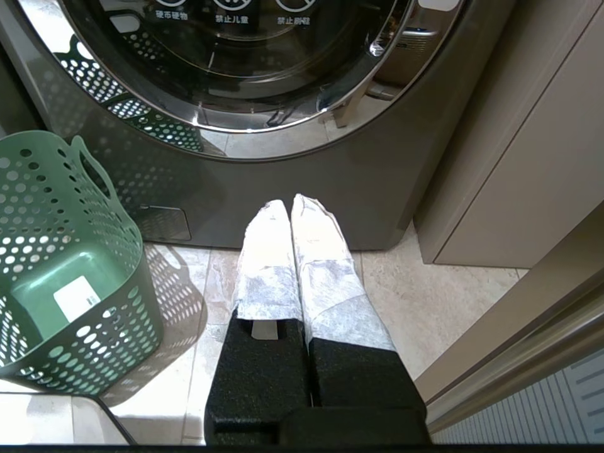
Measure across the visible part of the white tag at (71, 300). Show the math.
Actual size ≈ 7.2 cm
Edges: (60, 308), (91, 287)
Apparent size = √((91 − 60)² + (308 − 287)²) = 37 px
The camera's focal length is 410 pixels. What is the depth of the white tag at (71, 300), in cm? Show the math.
Distance = focal length × actual size ÷ apparent size = 410 × 7.2 ÷ 37 = 79.8 cm
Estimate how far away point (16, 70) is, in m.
0.63
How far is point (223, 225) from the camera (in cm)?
82.8
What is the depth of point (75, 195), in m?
0.78
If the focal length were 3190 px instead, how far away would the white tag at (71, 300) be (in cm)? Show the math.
Distance = focal length × actual size ÷ apparent size = 3190 × 7.2 ÷ 37 = 620.8 cm
